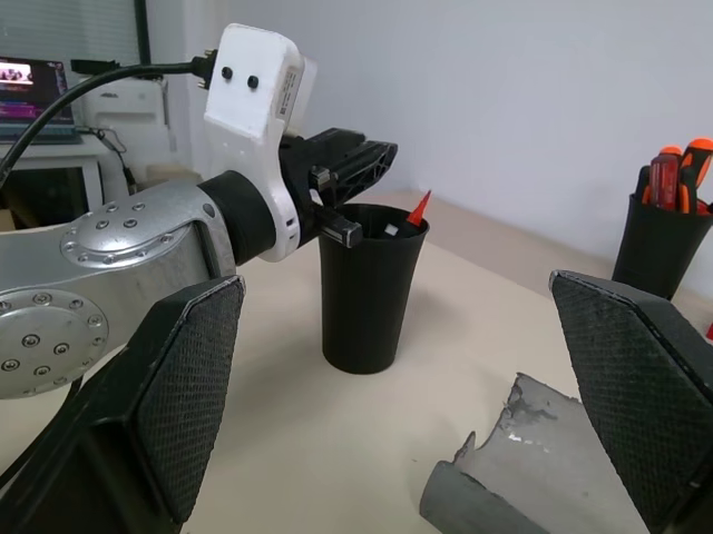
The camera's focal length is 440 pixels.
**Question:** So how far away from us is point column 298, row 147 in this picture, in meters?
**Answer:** Approximately 0.229m.

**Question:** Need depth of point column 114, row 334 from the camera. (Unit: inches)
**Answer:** Approximately 6.9in.

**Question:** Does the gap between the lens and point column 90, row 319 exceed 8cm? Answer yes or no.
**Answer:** Yes.

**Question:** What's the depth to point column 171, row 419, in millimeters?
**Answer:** Approximately 66mm.

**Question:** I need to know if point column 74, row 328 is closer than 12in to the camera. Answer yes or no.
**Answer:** Yes.

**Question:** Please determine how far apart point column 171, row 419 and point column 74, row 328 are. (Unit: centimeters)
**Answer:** Approximately 12.4cm.

